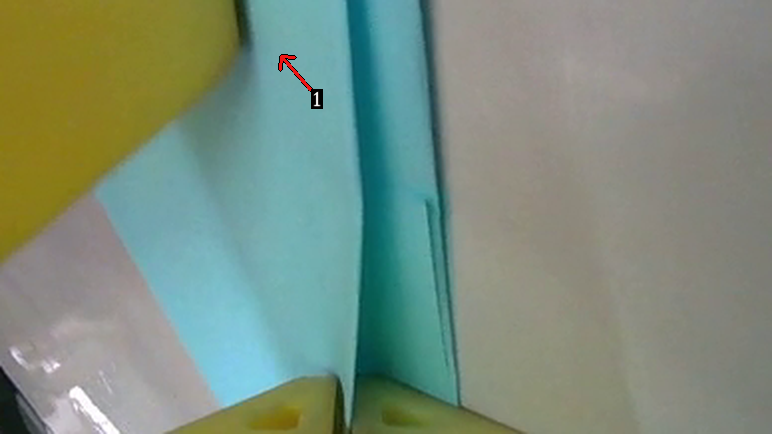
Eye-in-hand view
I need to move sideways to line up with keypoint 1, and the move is 7 mm left.
